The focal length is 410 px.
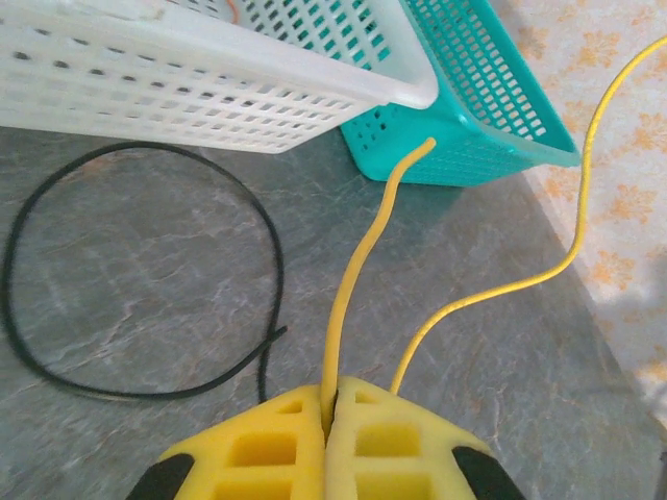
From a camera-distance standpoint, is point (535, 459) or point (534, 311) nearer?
point (535, 459)

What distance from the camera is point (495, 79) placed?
1.476 feet

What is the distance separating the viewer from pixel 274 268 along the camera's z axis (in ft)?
0.773

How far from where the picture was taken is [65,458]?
14.1 cm

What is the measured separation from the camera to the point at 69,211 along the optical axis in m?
0.177

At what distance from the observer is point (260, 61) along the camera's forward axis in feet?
0.438

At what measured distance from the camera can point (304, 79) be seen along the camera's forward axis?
149 millimetres

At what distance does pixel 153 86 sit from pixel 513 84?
41.0 cm

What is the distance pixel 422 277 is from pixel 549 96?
461 mm

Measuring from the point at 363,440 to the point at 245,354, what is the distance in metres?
0.142

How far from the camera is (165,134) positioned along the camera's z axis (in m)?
0.207

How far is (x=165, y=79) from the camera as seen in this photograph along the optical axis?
0.501 ft

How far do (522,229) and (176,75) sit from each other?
18.58 inches

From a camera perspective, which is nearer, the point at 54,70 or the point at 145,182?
the point at 54,70

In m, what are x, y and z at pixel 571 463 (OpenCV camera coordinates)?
(0.207, 0.181, 0.346)

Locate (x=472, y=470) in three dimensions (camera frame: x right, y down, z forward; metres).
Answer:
(0.020, 0.031, 0.057)

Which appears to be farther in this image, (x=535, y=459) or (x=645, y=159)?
(x=645, y=159)
